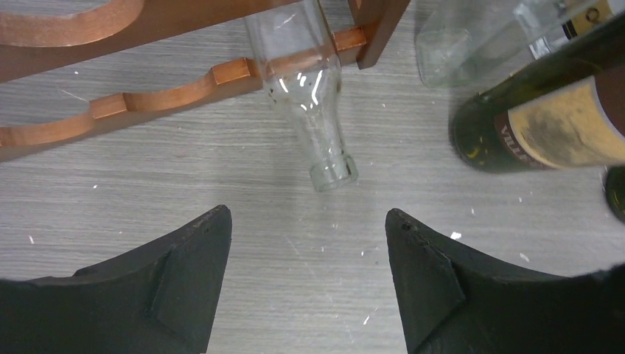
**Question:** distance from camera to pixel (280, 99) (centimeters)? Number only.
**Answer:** 20.3

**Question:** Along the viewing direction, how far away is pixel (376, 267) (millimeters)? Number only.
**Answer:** 276

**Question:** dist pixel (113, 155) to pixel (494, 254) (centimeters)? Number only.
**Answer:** 34.5

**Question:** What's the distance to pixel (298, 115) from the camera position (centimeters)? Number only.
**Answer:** 20.4

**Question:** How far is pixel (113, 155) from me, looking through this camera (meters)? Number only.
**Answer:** 0.275

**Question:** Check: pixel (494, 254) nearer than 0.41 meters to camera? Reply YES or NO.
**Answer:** YES.

